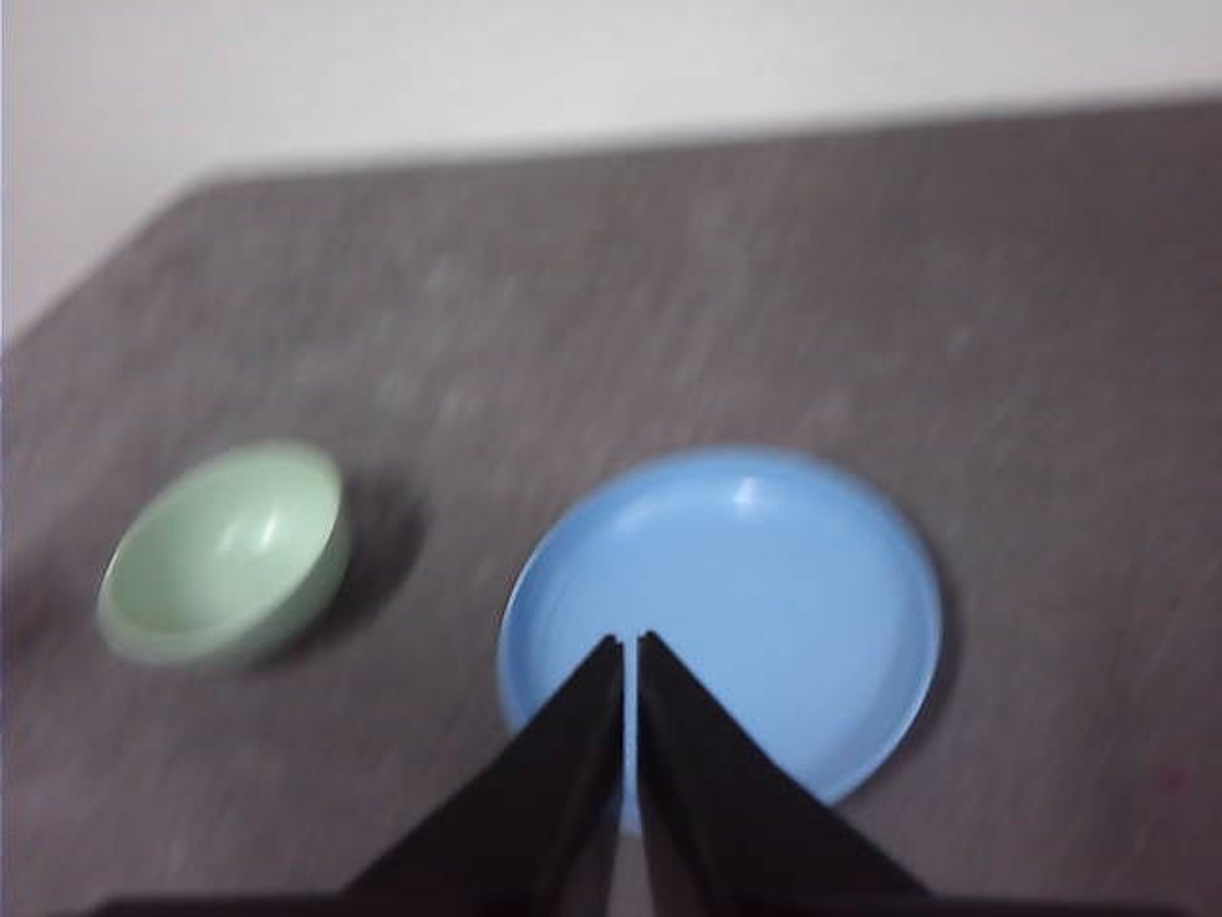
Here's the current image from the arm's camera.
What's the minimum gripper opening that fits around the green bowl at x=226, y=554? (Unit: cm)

I'd estimate 13.0 centimetres.

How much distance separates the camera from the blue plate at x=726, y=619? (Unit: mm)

The depth is 416 millimetres.

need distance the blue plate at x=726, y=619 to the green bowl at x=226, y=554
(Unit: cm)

Roughly 30.1 centimetres.

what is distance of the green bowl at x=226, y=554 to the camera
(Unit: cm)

Estimated at 51.2 centimetres.

